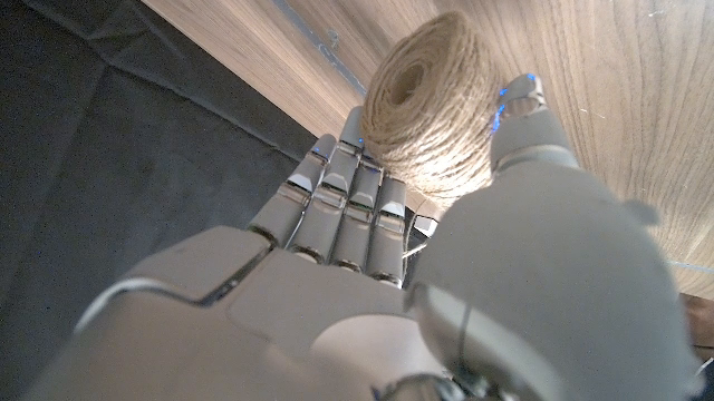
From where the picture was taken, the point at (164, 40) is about 42 cm away.
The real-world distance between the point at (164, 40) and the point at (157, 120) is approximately 12 cm.
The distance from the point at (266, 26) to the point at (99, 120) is 31 cm.
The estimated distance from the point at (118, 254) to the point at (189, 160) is 18 cm.
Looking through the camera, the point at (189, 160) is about 46 cm away.
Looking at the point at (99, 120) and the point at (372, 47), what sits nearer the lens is the point at (372, 47).
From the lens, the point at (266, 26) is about 33 cm away.
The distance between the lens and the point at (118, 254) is 42 cm.
